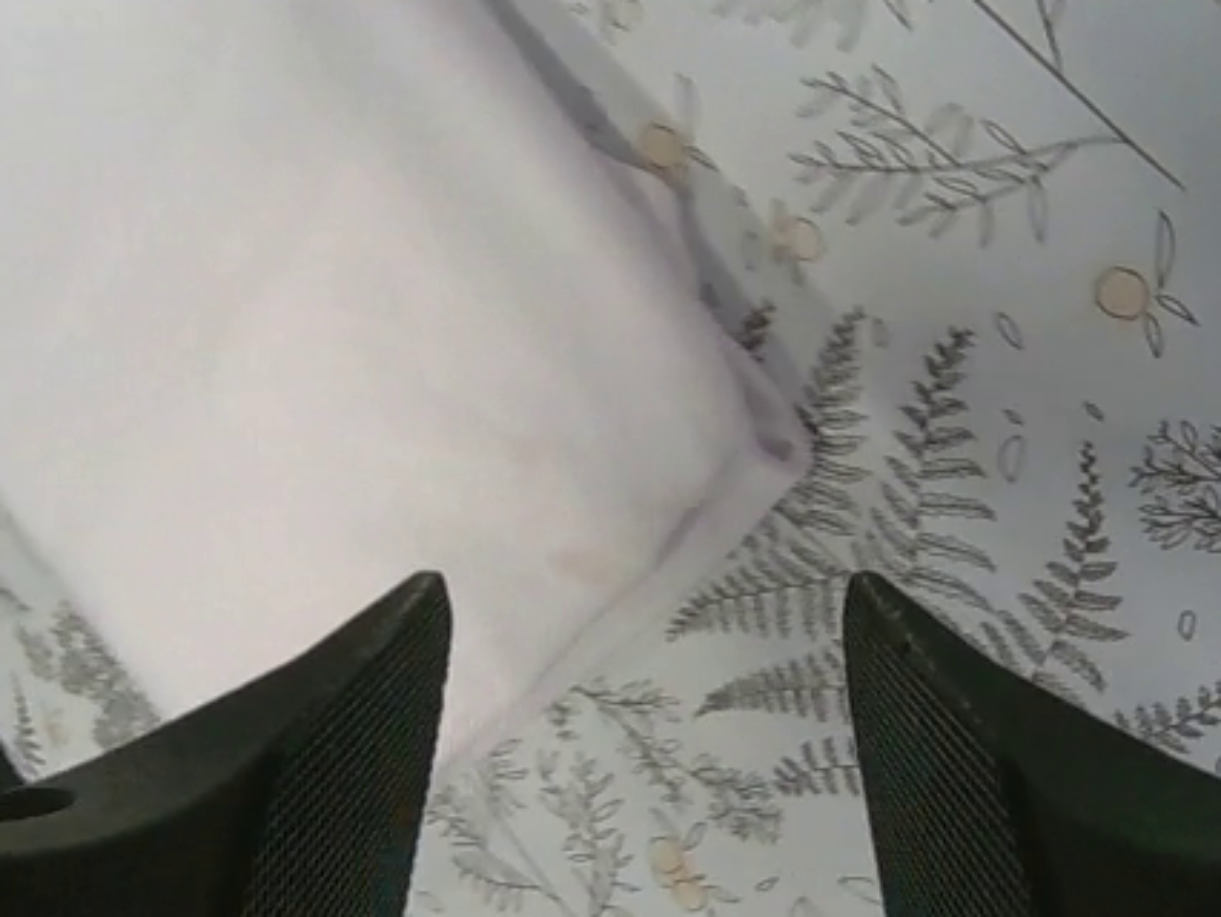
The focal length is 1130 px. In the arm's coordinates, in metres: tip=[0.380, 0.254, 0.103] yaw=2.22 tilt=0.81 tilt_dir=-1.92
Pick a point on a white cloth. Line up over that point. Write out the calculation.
White cloth: pixel (204, 210)
Spot straight below the gripper: (846, 479)
Gap right in the picture ≈ -0.150 m
Gap up in the picture ≈ 0.049 m
Picture right, in the arm's axes = (cos(yaw), sin(yaw)) = (cos(2.22), sin(2.22)) = (-0.605, 0.797)
Picture up, in the arm's axes = (-sin(yaw), cos(yaw)) = (-0.797, -0.605)
Move = gap right · picture right + gap up · picture up = -0.150 · (-0.605, 0.797) + 0.049 · (-0.797, -0.605) = (0.052, -0.149) m
Goal = tip + move = (0.380, 0.254) + (0.052, -0.149) = (0.432, 0.105) m
Length of the move = √(0.052² + (-0.149)²) = 0.158 m
Lined up already (within 0.02 m)? 0.158 ≥ 0.02, so no
